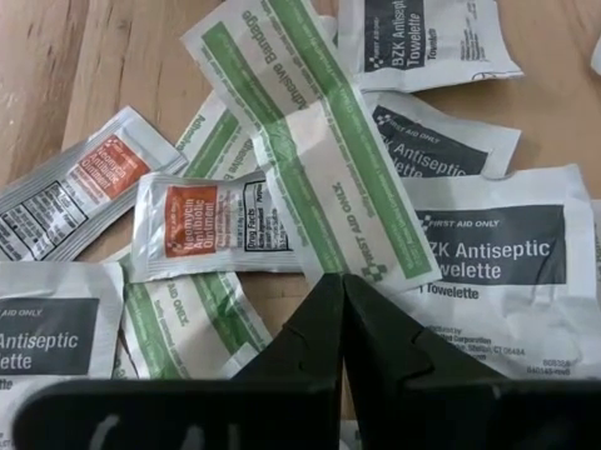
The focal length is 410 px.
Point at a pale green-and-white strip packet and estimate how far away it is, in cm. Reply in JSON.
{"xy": [259, 45], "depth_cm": 10.5}
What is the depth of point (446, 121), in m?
0.12
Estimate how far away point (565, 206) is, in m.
0.11
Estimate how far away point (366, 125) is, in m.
0.11
